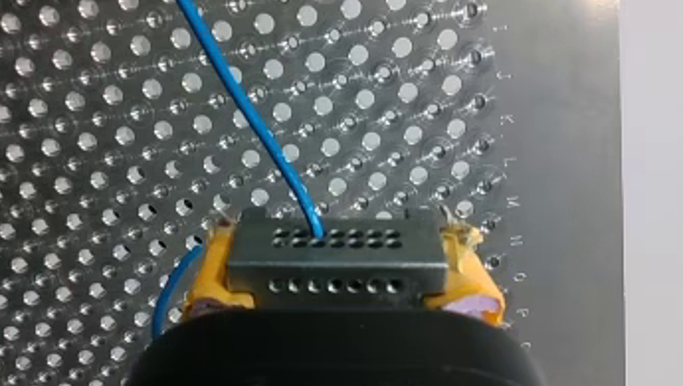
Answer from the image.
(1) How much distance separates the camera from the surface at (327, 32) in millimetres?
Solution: Maybe 301mm.
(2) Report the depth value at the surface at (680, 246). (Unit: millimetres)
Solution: Roughly 333mm from the viewpoint.
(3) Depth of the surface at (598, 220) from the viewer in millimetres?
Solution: Approximately 315mm.
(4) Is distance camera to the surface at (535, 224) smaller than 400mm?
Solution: yep
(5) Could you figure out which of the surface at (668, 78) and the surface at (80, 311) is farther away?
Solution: The surface at (80, 311) sits farther back.
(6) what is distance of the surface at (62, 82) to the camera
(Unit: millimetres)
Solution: It's about 321mm away.
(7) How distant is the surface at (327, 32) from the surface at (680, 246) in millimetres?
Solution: Around 226mm, point to point.
